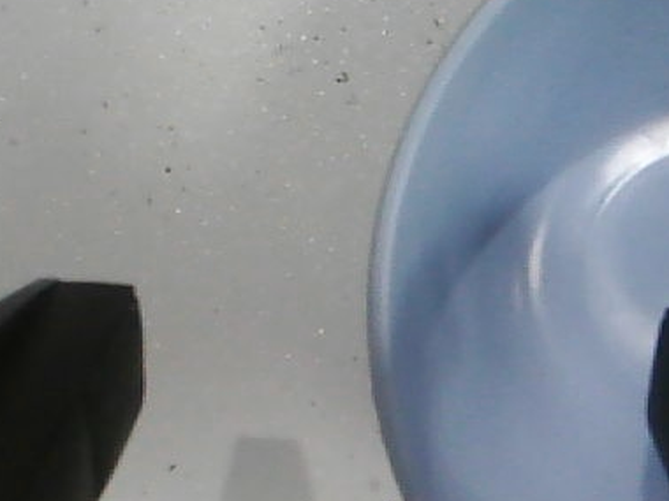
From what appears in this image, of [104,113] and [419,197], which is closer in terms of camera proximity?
[419,197]

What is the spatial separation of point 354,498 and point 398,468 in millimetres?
63

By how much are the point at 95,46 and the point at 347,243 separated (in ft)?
0.223

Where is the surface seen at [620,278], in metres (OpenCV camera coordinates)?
(0.057, 0.006, 0.169)

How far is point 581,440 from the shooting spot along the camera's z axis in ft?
0.528

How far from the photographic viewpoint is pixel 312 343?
182 mm

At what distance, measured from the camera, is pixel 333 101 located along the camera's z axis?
180 millimetres

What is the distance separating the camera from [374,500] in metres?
0.181

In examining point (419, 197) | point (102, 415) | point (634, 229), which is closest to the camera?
point (102, 415)

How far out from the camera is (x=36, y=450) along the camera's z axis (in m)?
0.083

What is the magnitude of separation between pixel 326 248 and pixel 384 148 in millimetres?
24

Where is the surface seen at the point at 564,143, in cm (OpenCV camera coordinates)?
(4.4, -2.1, 16.3)

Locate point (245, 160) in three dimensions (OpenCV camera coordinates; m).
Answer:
(-0.019, -0.019, 0.182)

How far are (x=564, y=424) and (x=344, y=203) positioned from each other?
0.201 feet

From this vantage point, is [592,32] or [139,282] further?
[139,282]

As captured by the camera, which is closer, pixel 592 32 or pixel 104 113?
pixel 592 32

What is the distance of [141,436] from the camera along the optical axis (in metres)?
0.186

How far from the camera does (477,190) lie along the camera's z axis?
0.152 m

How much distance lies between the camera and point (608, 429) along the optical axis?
164mm

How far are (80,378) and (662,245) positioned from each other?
12.0cm

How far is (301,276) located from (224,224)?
0.020 metres

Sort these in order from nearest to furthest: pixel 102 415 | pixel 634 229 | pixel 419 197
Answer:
1. pixel 102 415
2. pixel 419 197
3. pixel 634 229

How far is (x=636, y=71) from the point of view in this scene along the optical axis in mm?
155
